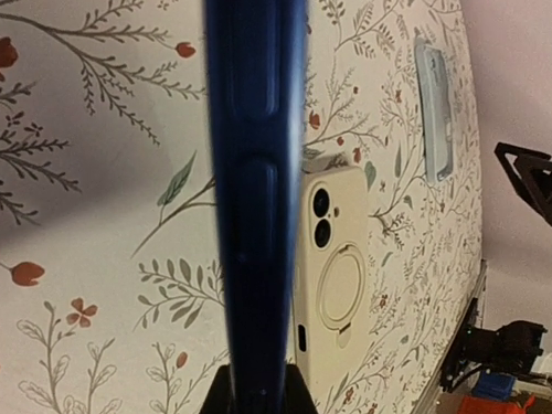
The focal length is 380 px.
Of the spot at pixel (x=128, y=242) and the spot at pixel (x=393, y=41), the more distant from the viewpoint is the spot at pixel (x=393, y=41).
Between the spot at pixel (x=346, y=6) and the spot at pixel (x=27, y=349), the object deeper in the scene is the spot at pixel (x=346, y=6).
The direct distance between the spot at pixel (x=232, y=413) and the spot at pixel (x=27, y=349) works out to 87 mm.
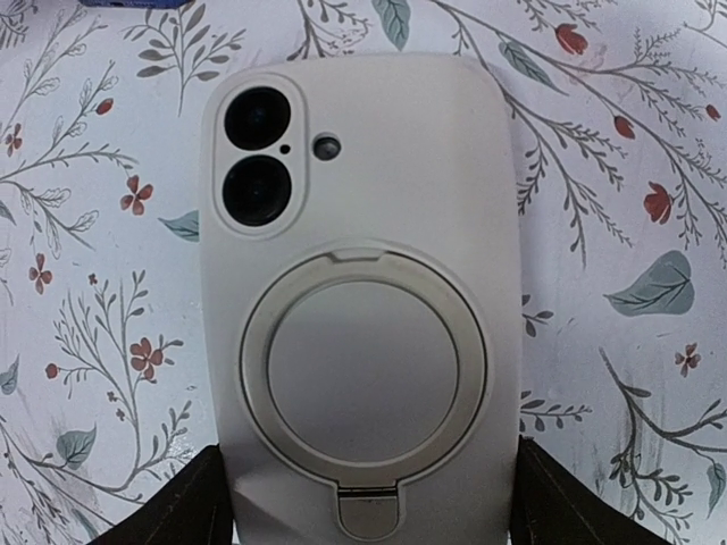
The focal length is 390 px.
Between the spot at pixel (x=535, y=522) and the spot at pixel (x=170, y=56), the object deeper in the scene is the spot at pixel (x=170, y=56).
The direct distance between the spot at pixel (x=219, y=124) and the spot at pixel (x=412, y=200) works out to 51 mm.
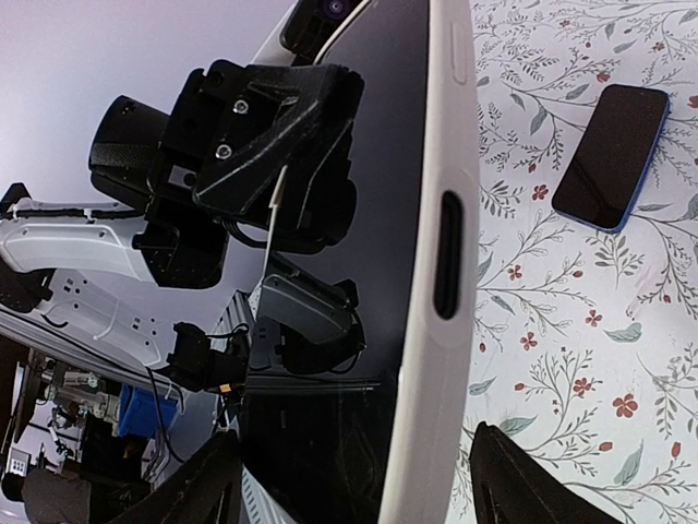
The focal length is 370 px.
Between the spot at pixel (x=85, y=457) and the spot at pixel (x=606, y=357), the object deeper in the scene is the spot at pixel (x=85, y=457).
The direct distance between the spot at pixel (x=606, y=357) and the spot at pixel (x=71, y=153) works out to 755 mm.
